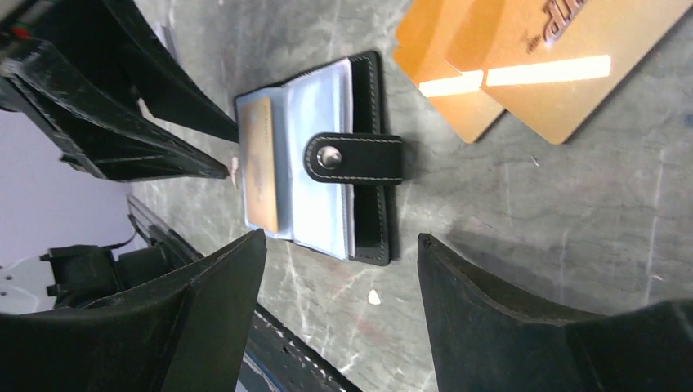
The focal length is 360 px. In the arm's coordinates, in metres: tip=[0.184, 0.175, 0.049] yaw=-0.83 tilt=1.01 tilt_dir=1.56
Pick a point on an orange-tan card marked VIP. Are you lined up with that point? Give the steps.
Orange-tan card marked VIP: pixel (559, 48)
Where the gripper would land if lowered straight down: (400, 220)
Error right in the image ≈ 0.064 m
Error up in the image ≈ 0.072 m
Image right, in the arm's axes = (cos(yaw), sin(yaw)) = (cos(-0.83), sin(-0.83)) = (0.675, -0.738)
Image up, in the arm's axes = (-sin(yaw), cos(yaw)) = (0.738, 0.675)
Move = error right × image right + error up × image up = 0.064 × (0.675, -0.738) + 0.072 × (0.738, 0.675) = (0.096, 0.001) m
New position = tip + move = (0.184, 0.175) + (0.096, 0.001) = (0.280, 0.176) m
Distance to move = √(0.096² + 0.001²) = 0.096 m
Lined up (within 0.02 m)? 0.096 ≥ 0.02, so no
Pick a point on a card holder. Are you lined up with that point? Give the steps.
Card holder: pixel (352, 158)
Where the gripper would land if lowered straight down: (400, 220)
Error right in the image ≈ -0.004 m
Error up in the image ≈ 0.032 m
Image right, in the arm's axes = (cos(yaw), sin(yaw)) = (cos(-0.83), sin(-0.83)) = (0.675, -0.738)
Image up, in the arm's axes = (-sin(yaw), cos(yaw)) = (0.738, 0.675)
Move = error right × image right + error up × image up = -0.004 × (0.675, -0.738) + 0.032 × (0.738, 0.675) = (0.021, 0.025) m
New position = tip + move = (0.184, 0.175) + (0.021, 0.025) = (0.205, 0.200) m
Distance to move = √(0.021² + 0.025²) = 0.033 m
Lined up (within 0.02 m)? 0.033 ≥ 0.02, so no
